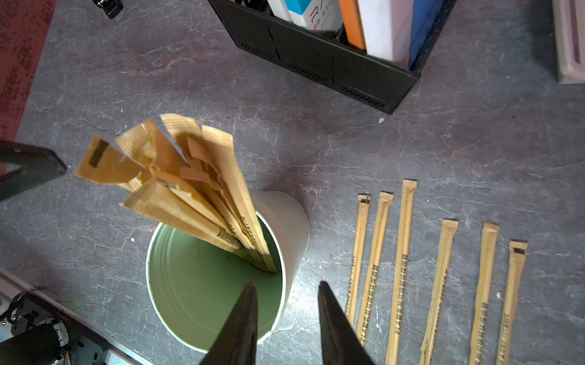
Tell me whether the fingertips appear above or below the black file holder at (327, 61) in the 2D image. In the 2D image, the fingertips are below the black file holder at (327, 61).
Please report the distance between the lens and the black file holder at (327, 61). The camera is 23.4 centimeters from the black file holder.
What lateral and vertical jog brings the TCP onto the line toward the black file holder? Translate 4.2 centimeters to the right and 9.5 centimeters up.
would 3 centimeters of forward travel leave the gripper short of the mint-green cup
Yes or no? yes
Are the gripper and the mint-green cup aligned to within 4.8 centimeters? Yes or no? no
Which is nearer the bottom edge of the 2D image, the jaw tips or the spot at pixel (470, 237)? The jaw tips are closer to the bottom edge than the spot at pixel (470, 237).
